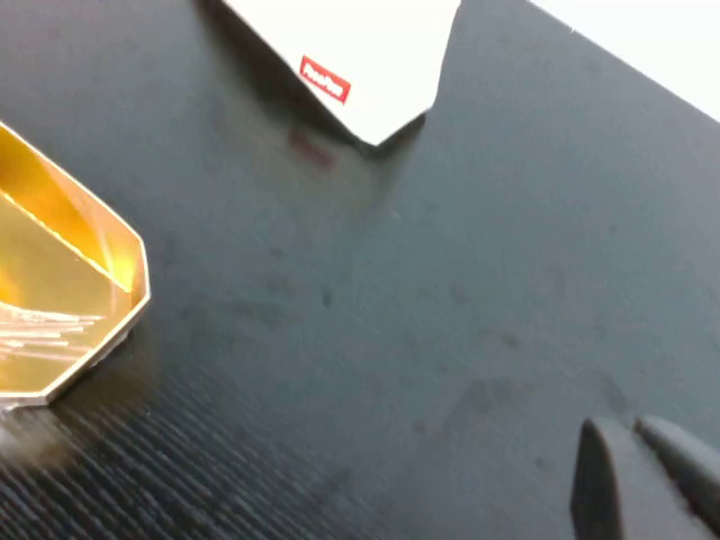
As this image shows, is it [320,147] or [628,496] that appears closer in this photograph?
[628,496]

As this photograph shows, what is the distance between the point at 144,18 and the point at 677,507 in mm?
464

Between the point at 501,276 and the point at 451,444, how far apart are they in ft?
0.372

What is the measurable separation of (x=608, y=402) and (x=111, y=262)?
10.79 inches

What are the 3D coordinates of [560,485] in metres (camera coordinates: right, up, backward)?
(0.103, -0.102, -0.347)

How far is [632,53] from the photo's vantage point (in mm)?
550

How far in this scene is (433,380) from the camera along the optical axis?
36.1 cm

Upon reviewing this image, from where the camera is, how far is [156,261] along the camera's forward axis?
36.0cm

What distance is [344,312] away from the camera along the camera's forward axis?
371mm

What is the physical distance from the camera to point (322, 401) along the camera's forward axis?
341 mm

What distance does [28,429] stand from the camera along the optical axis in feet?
0.987

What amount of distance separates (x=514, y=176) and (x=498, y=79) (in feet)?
0.298

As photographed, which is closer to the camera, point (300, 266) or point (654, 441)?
point (654, 441)

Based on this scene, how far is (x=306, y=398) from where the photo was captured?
339 millimetres

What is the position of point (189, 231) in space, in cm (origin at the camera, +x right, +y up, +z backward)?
(-9.2, 2.9, -37.4)

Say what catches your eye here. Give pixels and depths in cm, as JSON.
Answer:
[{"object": "gold-coloured tray", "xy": [56, 305], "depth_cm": 33.3}]

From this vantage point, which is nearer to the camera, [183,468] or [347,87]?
[183,468]

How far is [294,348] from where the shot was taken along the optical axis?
1.156 ft
